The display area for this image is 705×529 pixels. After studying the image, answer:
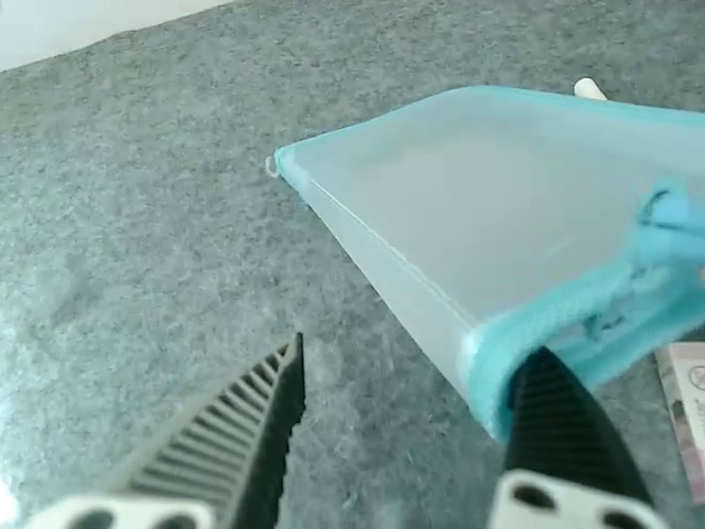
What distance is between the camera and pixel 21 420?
0.238 meters

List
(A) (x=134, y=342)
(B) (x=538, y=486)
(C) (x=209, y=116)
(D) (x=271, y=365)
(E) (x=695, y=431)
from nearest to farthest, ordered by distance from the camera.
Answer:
(B) (x=538, y=486) → (D) (x=271, y=365) → (E) (x=695, y=431) → (A) (x=134, y=342) → (C) (x=209, y=116)

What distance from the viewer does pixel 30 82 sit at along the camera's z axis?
1.238 feet

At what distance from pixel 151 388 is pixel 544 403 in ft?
0.647

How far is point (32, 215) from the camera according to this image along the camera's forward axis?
0.304 meters

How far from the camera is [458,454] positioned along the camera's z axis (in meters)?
0.203

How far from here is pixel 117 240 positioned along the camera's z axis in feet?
0.927

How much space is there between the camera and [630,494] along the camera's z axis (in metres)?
0.069

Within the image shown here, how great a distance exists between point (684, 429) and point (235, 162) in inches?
10.11

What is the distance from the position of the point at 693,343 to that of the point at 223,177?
0.808 feet

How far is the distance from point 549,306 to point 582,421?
0.027 meters

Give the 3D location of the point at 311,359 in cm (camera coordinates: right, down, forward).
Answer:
(-1.9, 4.4, 23.2)

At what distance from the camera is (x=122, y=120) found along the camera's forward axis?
1.101ft

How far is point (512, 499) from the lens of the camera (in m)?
0.069

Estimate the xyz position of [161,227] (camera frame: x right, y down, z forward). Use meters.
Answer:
(-0.107, -0.022, 0.282)

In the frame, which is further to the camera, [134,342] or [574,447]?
[134,342]

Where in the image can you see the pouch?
(495, 209)

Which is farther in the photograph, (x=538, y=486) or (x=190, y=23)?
(x=190, y=23)
